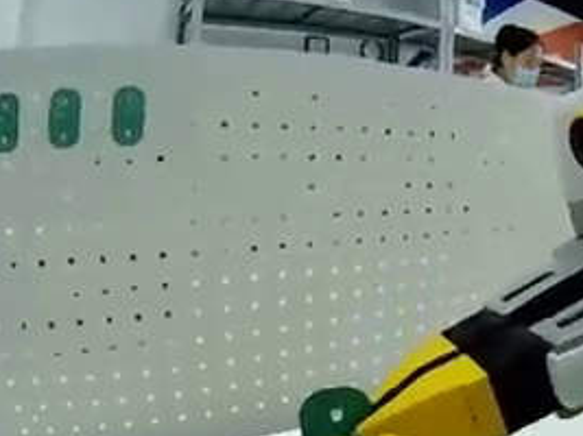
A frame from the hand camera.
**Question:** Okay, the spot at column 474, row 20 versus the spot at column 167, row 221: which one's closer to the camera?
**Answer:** spot at column 167, row 221

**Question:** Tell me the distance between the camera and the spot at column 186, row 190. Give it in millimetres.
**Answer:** 366

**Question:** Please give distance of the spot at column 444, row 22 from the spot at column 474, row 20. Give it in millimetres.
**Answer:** 442

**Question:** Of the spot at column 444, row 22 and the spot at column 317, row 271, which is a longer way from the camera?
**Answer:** spot at column 444, row 22

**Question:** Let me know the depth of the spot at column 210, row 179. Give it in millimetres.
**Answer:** 371

